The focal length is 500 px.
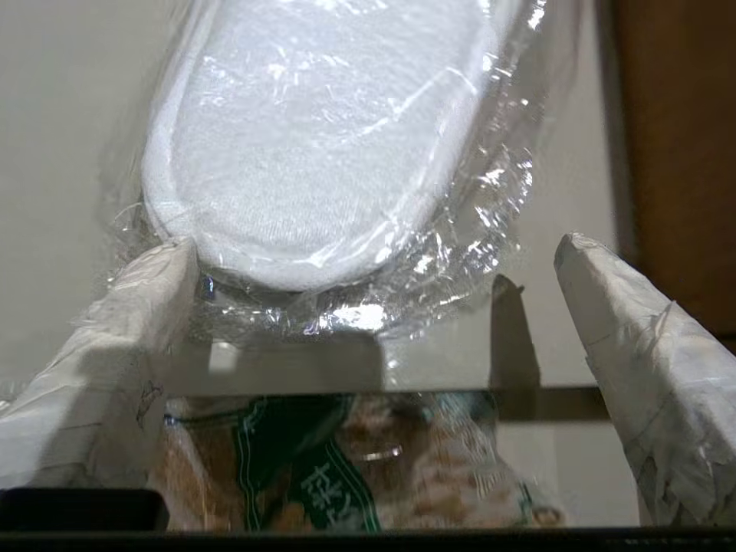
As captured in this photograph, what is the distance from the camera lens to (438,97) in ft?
0.543

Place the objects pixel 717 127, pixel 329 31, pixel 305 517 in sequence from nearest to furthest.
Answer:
pixel 717 127, pixel 329 31, pixel 305 517

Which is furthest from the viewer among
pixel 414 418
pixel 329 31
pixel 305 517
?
pixel 414 418

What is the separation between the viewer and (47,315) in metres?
0.159

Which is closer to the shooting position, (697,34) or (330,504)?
(697,34)

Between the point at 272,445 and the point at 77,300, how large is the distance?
0.488ft

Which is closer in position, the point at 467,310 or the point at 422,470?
the point at 467,310

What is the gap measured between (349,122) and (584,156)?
89 mm

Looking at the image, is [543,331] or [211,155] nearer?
[211,155]

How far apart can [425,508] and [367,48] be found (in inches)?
11.43

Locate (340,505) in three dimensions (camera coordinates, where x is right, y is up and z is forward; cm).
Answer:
(-1.6, -13.3, 28.4)

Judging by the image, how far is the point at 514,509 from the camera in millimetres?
353

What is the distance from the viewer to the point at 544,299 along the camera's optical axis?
0.177 meters

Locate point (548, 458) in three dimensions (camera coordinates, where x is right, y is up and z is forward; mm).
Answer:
(132, -135, 369)

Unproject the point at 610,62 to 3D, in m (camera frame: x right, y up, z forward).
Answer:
(0.092, 0.081, 0.192)

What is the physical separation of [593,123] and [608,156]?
0.044 feet

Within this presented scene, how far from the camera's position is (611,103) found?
19.0cm

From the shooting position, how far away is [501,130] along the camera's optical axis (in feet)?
0.598

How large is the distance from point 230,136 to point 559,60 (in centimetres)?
12.8

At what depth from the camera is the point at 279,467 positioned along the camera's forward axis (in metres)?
0.272

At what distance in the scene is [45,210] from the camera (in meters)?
0.165

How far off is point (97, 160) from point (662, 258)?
0.197m

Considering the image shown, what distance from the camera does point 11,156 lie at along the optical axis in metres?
0.168
